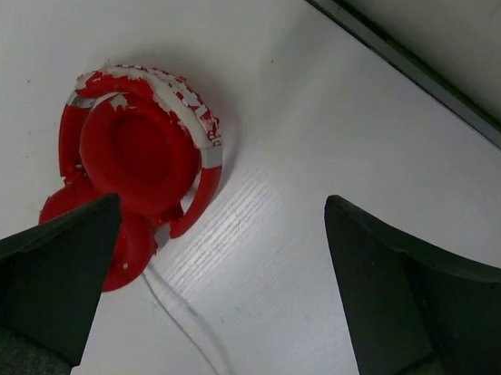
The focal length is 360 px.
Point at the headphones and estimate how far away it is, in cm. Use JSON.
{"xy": [139, 135], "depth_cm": 25.4}
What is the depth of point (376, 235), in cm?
9.7
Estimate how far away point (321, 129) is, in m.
0.270
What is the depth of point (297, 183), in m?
0.281
